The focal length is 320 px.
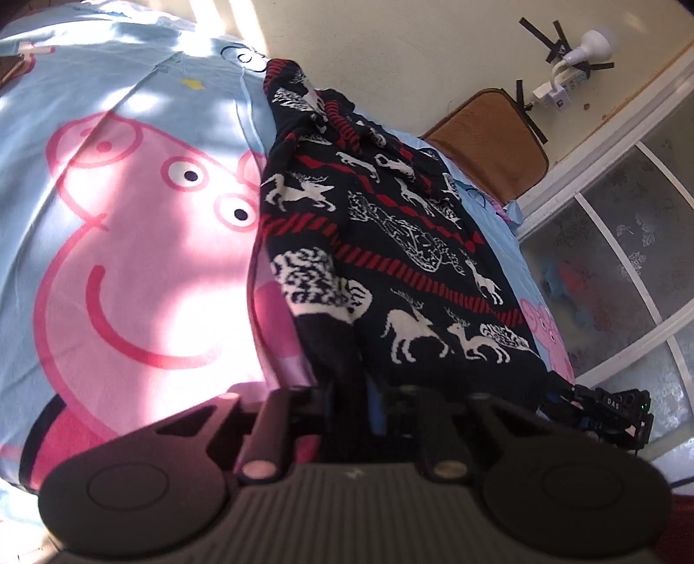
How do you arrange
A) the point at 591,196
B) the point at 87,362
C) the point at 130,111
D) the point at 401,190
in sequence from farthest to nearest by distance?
1. the point at 591,196
2. the point at 401,190
3. the point at 130,111
4. the point at 87,362

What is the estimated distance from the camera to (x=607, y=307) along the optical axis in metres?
0.630

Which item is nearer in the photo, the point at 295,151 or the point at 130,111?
the point at 130,111

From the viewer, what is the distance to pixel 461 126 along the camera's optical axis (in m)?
0.610

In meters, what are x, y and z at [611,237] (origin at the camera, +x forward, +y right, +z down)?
(0.644, 0.678, -0.160)

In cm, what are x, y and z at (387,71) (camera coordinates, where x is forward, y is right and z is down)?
(50.8, 6.2, -43.4)

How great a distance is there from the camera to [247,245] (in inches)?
7.14

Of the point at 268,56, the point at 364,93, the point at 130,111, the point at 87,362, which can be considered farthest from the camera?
the point at 364,93

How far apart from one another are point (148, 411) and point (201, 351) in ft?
0.125

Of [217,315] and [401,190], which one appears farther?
[401,190]

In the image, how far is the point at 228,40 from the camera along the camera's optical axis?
36.1 cm

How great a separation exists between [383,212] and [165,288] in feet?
0.705

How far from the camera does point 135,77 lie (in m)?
0.186

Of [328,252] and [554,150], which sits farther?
[554,150]

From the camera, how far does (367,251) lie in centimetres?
23.8

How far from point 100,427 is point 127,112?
0.213 meters

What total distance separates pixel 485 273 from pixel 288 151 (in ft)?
0.949

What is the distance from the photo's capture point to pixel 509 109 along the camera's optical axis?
57.7cm

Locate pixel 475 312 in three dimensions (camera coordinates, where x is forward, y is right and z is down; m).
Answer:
(0.304, 0.119, 0.014)

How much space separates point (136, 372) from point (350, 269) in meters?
0.144

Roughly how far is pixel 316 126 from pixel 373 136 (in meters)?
0.075

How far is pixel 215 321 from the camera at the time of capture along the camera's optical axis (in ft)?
0.472

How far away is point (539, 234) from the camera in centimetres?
82.9
